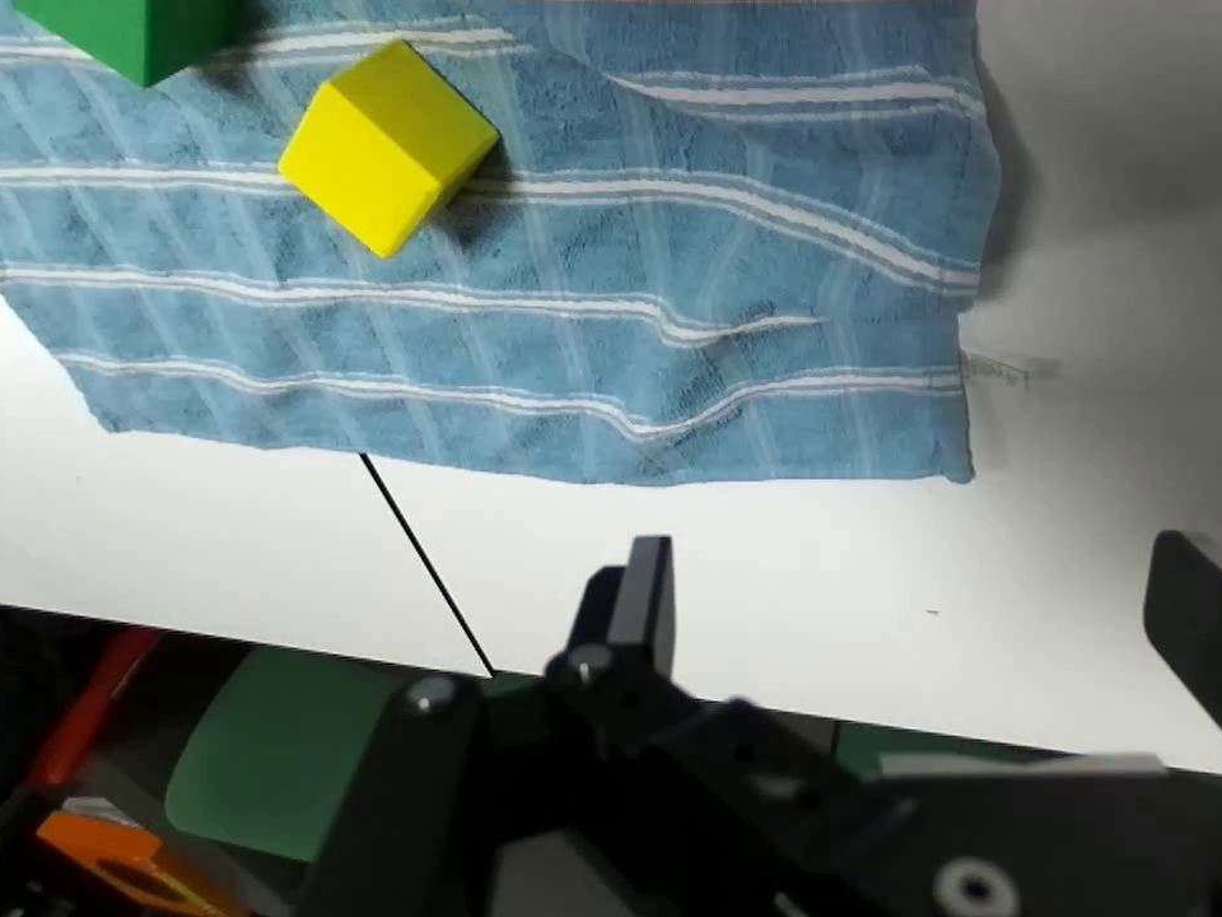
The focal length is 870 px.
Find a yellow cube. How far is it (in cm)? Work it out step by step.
Location: (388, 148)
Edge pixels: (321, 208), (443, 81)
Size in pixels = √((443 − 321)² + (208 − 81)²) = 176 px
Physical size ≈ 6.6 cm
Depth = focal length × physical size ÷ size in pixels = 870 × 6.6 ÷ 176 = 32.6 cm
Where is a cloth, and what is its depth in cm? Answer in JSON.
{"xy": [661, 316], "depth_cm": 37.1}
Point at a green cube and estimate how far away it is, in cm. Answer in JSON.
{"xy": [152, 36], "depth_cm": 30.2}
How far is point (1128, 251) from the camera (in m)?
0.320
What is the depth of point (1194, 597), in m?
0.146
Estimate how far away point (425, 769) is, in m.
0.094
